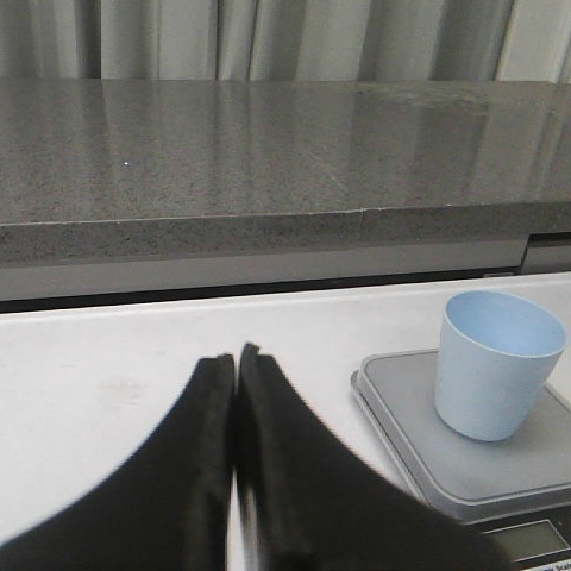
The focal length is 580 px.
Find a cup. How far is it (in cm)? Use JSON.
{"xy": [502, 357], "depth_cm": 35.6}
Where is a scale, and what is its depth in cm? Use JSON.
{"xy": [537, 488], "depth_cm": 36.8}
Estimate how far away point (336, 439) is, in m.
0.085
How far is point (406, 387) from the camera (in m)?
0.447
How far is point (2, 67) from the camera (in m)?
1.042
